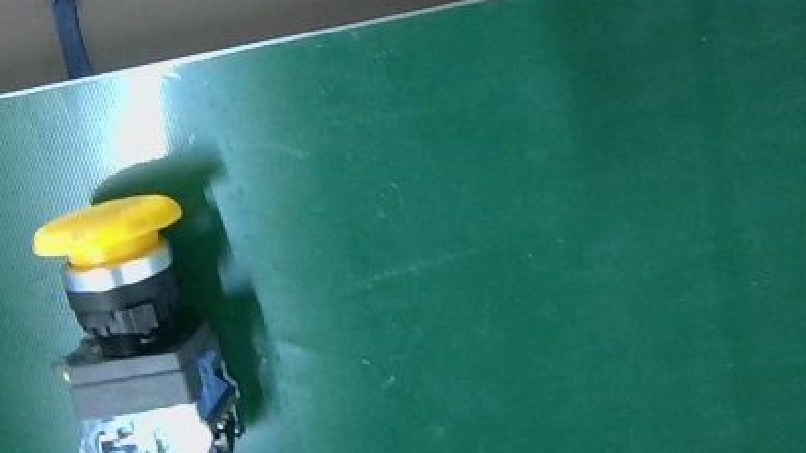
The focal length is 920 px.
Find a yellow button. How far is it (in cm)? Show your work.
Pixel: (111, 233)
Edge pixels: (38, 253), (182, 212)
Apparent span = sqrt((182 - 38)^2 + (253 - 212)^2) = 150 px
Actual span ≈ 3.9 cm
Distance from the camera = focal length * actual span / apparent span = 920 * 3.9 / 150 = 23.9 cm
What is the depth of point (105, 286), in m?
0.25
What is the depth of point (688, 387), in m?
0.26
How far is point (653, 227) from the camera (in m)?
0.26
